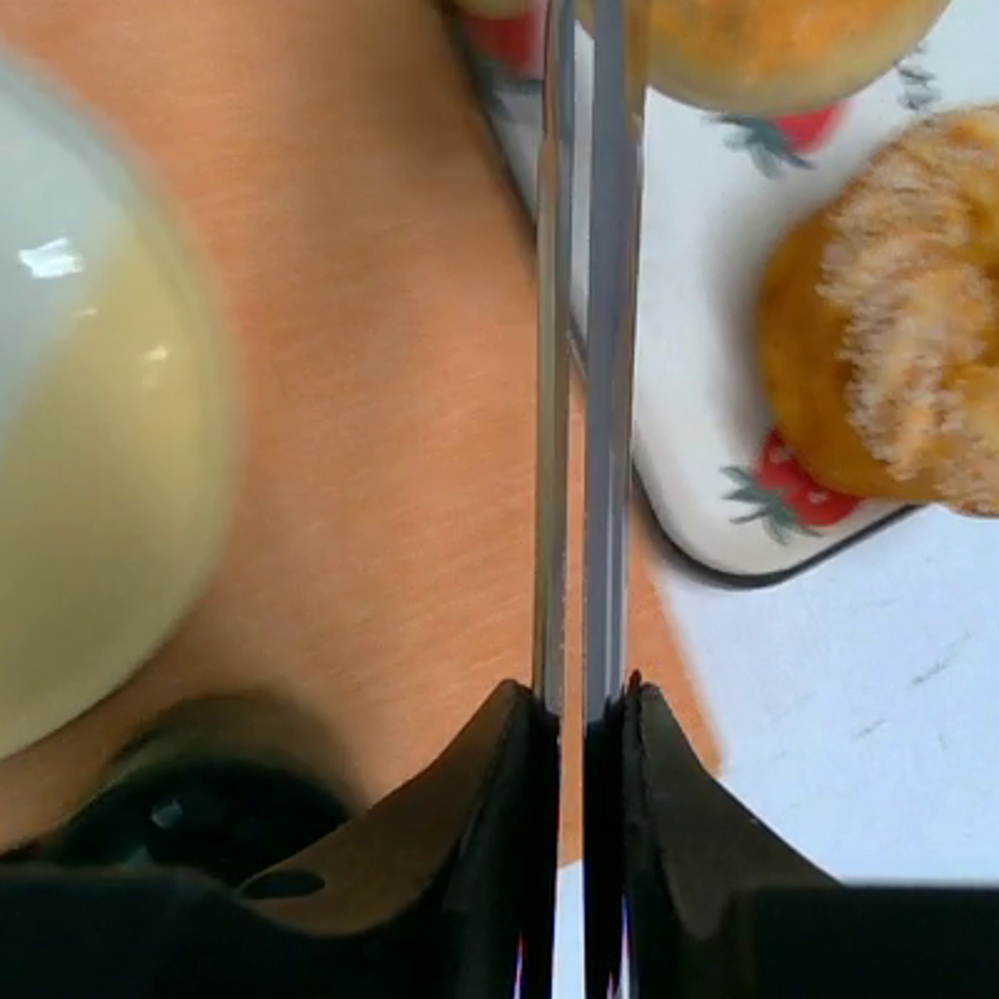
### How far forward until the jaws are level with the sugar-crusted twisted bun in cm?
18.2

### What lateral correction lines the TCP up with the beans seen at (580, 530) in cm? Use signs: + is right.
Beans not visible.

